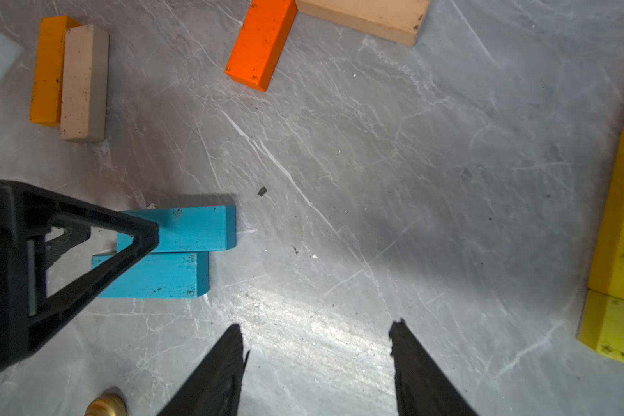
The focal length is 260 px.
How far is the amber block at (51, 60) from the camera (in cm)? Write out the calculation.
Actual span ≈ 8.9 cm
Opposite edges: (38, 123), (62, 15)
Apparent span = √((62 - 38)² + (123 - 15)²) = 111 px
Depth = focal length × actual span / apparent span = 260 × 8.9 / 111 = 20.8 cm
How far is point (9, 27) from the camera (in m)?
0.25
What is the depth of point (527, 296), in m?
0.16
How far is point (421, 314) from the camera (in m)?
0.17
